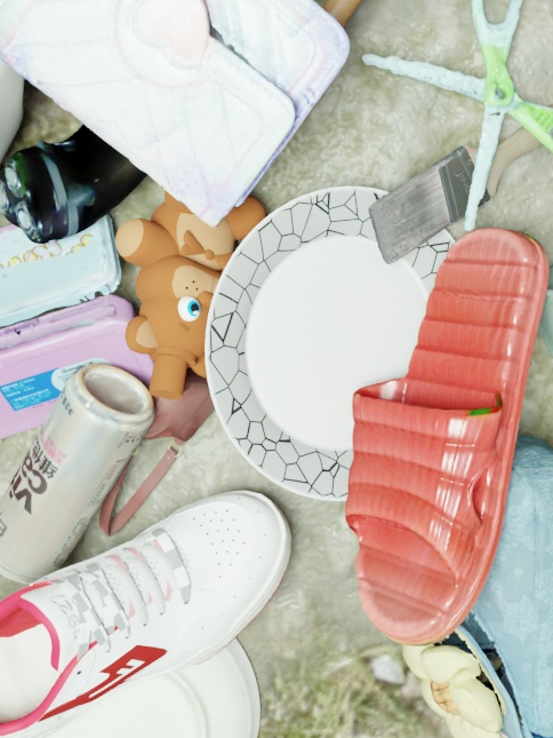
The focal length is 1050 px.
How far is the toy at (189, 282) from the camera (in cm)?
60.9
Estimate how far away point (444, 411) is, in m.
0.57
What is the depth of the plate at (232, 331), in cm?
63.8
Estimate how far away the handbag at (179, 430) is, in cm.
65.1
